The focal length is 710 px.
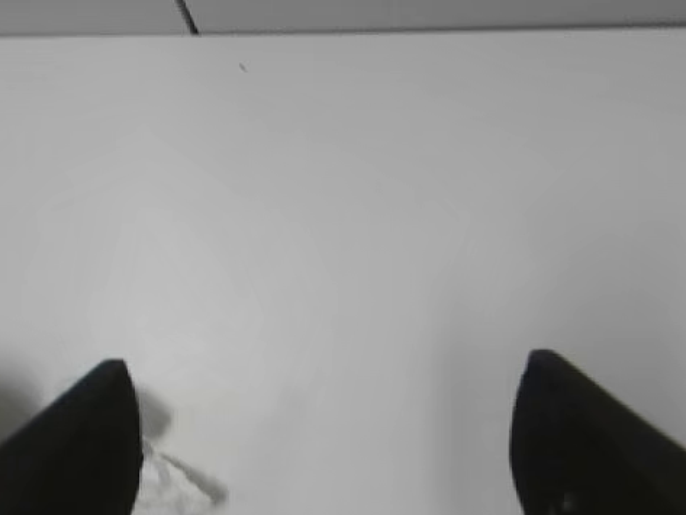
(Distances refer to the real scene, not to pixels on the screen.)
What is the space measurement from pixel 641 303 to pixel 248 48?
0.26m

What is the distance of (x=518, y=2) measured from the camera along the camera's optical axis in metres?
0.38

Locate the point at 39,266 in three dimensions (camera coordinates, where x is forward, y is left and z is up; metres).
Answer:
(0.407, 0.173, -0.005)

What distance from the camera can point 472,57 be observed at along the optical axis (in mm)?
407

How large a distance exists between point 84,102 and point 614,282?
0.32m

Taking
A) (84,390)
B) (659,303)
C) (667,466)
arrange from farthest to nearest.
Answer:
(659,303)
(84,390)
(667,466)

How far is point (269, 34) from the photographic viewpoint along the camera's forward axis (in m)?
0.42

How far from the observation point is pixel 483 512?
372mm

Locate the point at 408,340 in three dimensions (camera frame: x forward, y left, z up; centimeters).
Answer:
(38.7, -3.6, -4.5)

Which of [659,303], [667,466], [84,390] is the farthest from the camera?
[659,303]

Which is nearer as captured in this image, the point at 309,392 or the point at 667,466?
the point at 667,466

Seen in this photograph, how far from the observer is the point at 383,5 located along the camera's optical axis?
39.1 centimetres

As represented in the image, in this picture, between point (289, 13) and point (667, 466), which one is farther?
point (289, 13)

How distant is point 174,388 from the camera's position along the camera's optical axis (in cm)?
39.2

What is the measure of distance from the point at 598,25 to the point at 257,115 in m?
0.20

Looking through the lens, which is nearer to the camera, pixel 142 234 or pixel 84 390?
pixel 84 390

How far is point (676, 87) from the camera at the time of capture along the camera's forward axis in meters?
0.40

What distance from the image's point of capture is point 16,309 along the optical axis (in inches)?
15.91

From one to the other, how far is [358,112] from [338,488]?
0.682ft

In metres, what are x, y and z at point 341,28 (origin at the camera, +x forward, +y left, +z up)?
(0.413, 0.001, 0.132)

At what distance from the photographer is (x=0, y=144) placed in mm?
420

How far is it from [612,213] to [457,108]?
0.10 m

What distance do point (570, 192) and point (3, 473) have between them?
354mm
